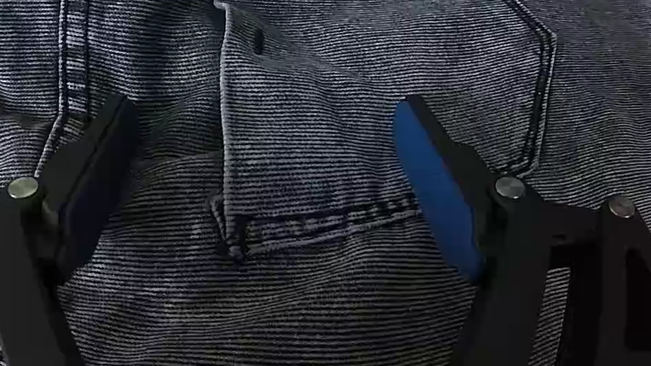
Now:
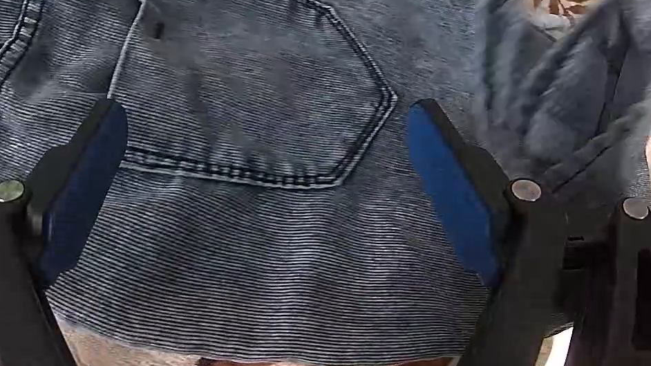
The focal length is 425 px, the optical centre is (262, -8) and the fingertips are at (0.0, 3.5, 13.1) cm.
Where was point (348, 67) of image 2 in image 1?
[493, 15]
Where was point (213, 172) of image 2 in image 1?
[391, 212]
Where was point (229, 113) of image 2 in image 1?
[382, 127]
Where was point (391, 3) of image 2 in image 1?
out of view
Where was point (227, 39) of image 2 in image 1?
[347, 28]
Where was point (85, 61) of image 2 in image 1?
[171, 122]
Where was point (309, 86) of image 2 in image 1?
[460, 57]
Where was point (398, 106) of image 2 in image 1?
[559, 45]
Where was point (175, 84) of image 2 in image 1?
[308, 113]
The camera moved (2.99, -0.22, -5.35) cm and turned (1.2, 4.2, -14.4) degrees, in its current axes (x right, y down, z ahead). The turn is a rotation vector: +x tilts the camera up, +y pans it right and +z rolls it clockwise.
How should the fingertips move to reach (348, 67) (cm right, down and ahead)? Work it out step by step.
Match in image 1: (493, 15)
Lens distortion: too large to triangulate
Estimated depth ≈ 20.3 cm
Right of the camera = (x - centre x) · depth / focal length = (348 - 262) · 20.3 / 425 = 4.1 cm
Down from the camera = (y - centre y) · depth / focal length = (67 - (-8)) · 20.3 / 425 = 3.6 cm
From the fingertips = (right, down, depth) - fingertips = (4.1, 3.6, 20.3) - (0.0, 3.5, 13.1) = (4.1, 0.1, 7.2) cm
Between the fingers? no
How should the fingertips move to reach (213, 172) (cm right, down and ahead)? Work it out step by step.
Match in image 1: (391, 212)
Lens distortion: too large to triangulate
Estimated depth ≈ 14.4 cm
Right of the camera ≈ -1.8 cm
Down from the camera ≈ 6.6 cm
From the fingertips = (right, down, depth) - fingertips = (-1.8, 6.6, 14.4) - (0.0, 3.5, 13.1) = (-1.8, 3.1, 1.3) cm
Between the fingers? no
